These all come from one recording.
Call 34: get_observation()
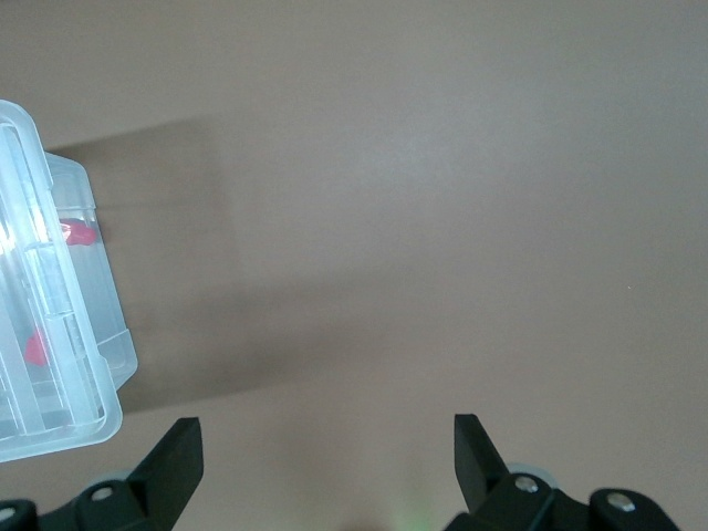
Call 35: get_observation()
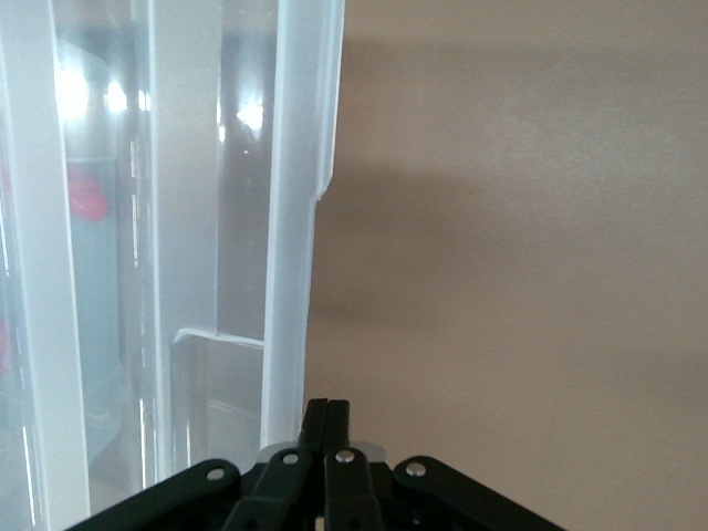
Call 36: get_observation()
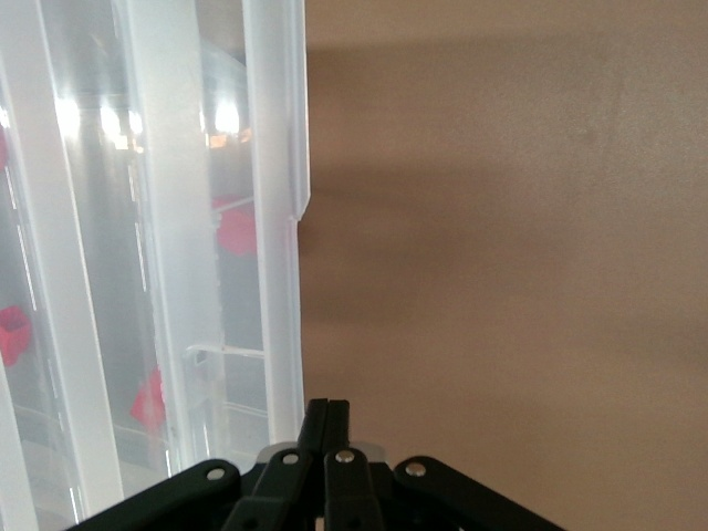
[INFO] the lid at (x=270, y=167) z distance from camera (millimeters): 168
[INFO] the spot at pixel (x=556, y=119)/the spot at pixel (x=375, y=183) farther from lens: spot at pixel (x=375, y=183)
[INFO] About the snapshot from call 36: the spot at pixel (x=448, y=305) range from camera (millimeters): 315
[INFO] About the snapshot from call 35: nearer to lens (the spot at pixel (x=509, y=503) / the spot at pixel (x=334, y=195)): spot at pixel (x=509, y=503)
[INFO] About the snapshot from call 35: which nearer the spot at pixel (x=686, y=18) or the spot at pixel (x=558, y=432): spot at pixel (x=686, y=18)
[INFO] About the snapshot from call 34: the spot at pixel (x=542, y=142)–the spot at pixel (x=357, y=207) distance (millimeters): 281
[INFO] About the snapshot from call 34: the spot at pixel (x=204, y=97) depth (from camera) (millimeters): 615
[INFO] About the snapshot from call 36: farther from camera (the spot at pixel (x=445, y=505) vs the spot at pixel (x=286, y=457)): spot at pixel (x=286, y=457)
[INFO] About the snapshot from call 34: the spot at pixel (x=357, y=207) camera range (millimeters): 633
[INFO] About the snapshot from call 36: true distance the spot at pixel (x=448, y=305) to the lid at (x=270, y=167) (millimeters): 191
